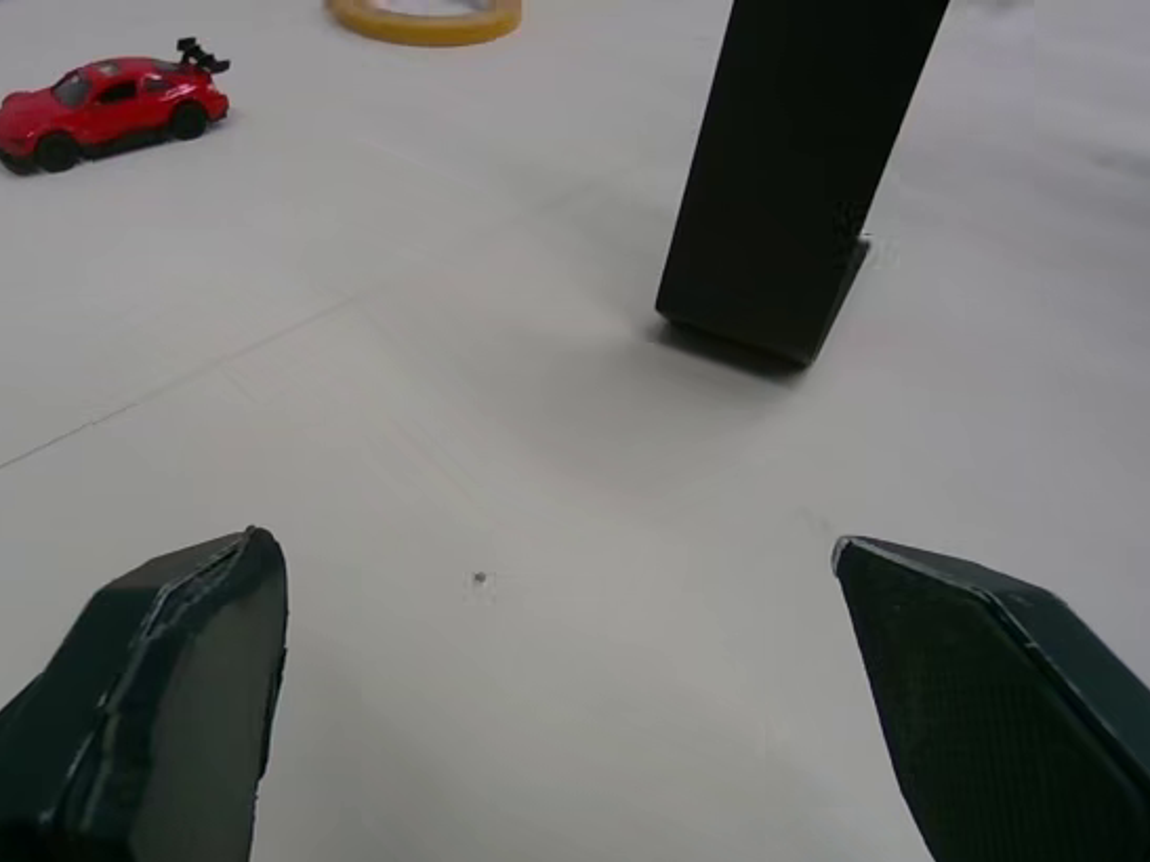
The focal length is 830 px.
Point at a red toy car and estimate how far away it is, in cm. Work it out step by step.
Location: (114, 104)
Edges: (97, 61), (120, 146)
Size in pixels = sqrt((120 - 97)^2 + (146 - 61)^2) = 88 px
Physical size ≈ 3.8 cm
Distance = focal length * physical size / size in pixels = 830 * 3.8 / 88 = 35.8 cm
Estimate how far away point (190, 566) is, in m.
0.080
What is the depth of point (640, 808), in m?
0.153
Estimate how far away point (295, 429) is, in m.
0.239
